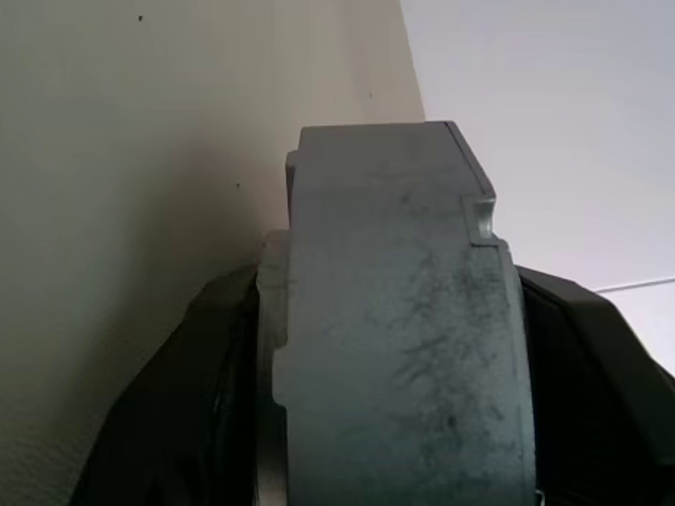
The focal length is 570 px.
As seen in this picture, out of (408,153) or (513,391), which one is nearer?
(513,391)

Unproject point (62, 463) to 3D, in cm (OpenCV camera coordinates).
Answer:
(-3.6, 2.7, 7.3)

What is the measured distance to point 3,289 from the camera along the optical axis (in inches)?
2.78

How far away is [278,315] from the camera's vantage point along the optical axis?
0.076 metres

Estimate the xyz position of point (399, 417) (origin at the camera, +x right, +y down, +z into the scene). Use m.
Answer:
(0.007, 0.019, 0.066)

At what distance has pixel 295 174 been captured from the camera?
0.288 feet

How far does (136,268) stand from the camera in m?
0.092

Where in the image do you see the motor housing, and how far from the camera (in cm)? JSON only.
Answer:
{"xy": [401, 359], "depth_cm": 6.8}

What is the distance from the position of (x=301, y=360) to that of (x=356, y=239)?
0.73 inches

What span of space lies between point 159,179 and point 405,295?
0.054 meters

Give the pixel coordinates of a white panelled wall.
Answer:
[610, 55]

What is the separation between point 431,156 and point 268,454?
2.01 inches

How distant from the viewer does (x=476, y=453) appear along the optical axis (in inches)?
2.55

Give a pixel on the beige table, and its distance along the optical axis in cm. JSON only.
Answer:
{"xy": [75, 100], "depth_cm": 8.8}

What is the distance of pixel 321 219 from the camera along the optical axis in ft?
0.262

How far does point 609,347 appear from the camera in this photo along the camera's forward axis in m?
0.069

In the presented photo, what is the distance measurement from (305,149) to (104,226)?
0.034 m

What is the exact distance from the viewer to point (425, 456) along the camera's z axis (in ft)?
0.212
